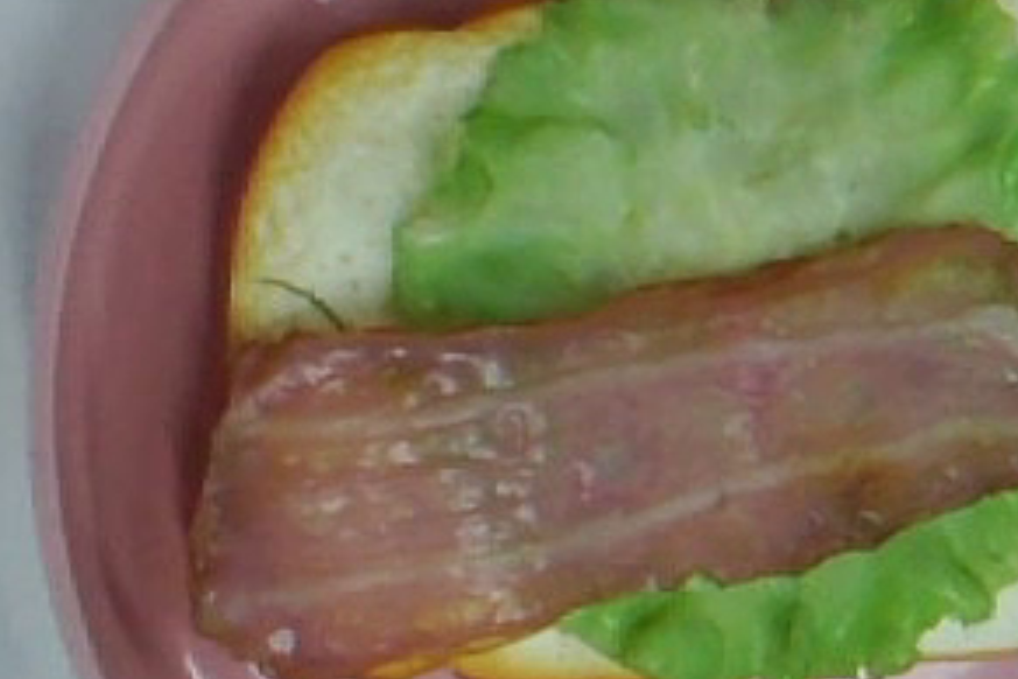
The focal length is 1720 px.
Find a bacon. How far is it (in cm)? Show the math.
Position in the image: (418, 498)
Endpoints: (602, 307), (651, 586)
Apparent span = sqrt((651 - 602)**2 + (586 - 307)**2) = 283 px
Physical span ~ 4.1 cm
Depth = focal length * physical span / apparent span = 1720 * 4.1 / 283 = 24.9 cm
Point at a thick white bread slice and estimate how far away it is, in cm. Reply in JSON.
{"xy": [355, 138], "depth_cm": 24.7}
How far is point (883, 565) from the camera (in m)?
0.263
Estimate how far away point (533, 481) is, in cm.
24.5
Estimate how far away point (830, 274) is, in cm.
25.8
